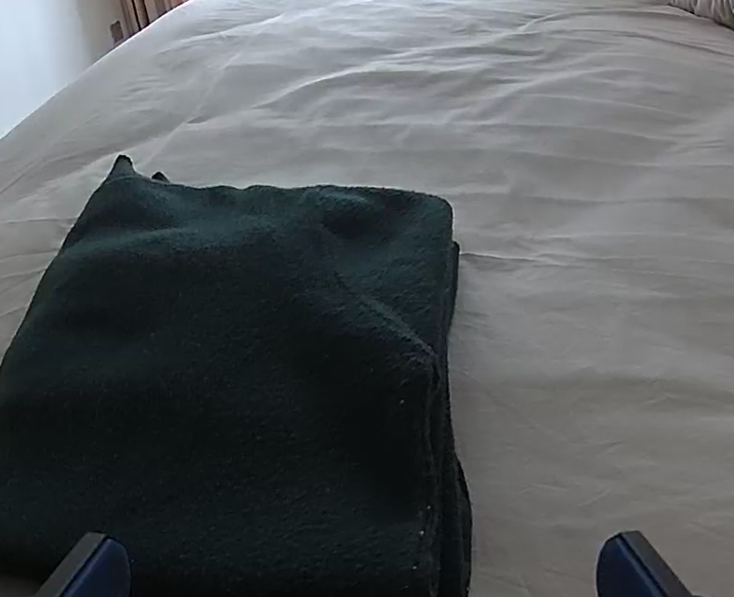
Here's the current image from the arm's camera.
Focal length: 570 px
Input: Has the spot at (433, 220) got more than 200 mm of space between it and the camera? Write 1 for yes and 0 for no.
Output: 1
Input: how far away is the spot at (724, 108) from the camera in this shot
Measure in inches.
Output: 22.6 in
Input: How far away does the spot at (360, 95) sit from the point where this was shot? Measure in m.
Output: 0.578 m
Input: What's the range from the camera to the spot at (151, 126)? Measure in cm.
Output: 56.3 cm
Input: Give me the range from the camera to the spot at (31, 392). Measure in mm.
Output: 240 mm
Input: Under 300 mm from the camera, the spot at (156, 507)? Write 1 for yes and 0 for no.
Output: 1
